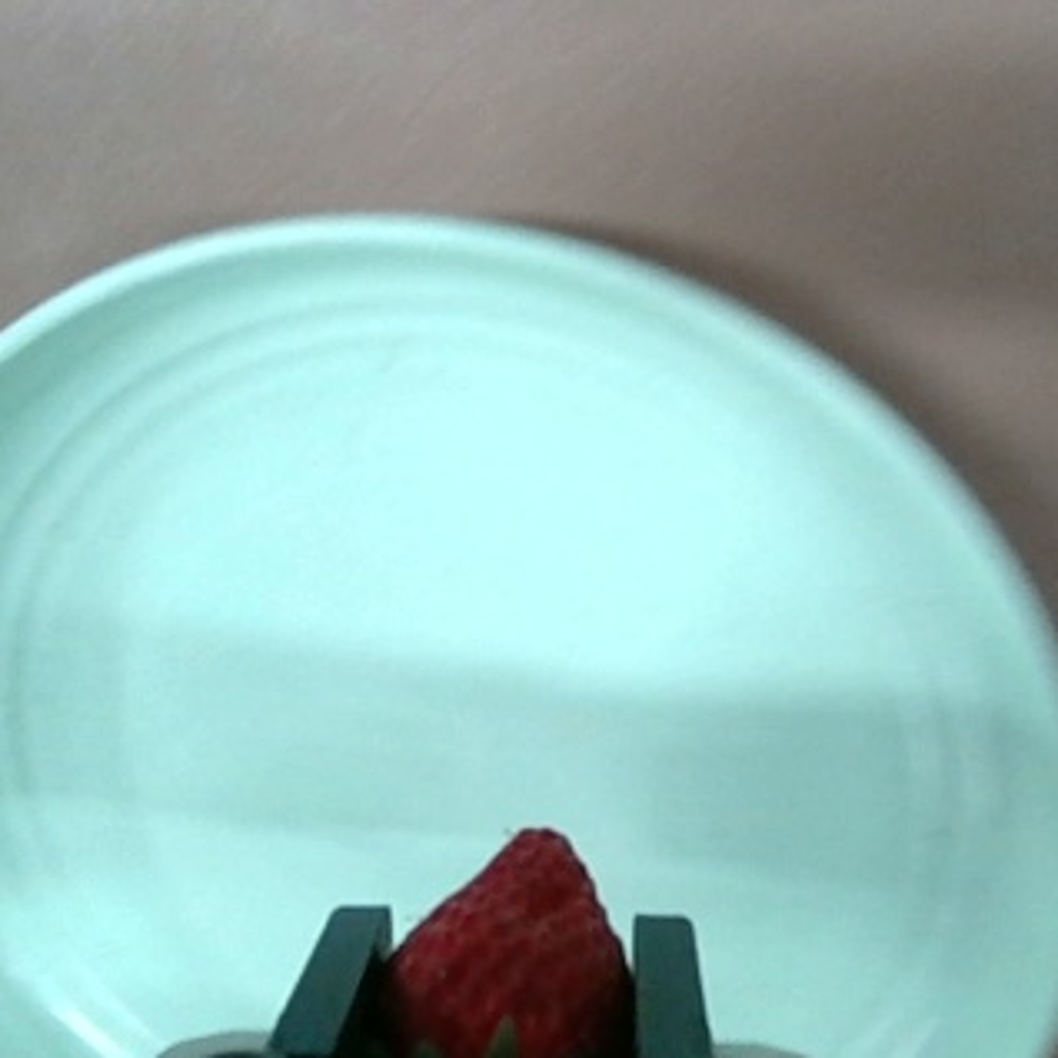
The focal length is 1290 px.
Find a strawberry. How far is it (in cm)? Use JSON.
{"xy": [507, 1026], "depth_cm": 13.2}
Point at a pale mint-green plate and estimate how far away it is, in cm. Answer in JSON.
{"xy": [181, 597], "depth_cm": 21.2}
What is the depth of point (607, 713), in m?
0.209
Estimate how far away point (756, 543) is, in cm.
19.3
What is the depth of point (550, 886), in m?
0.147
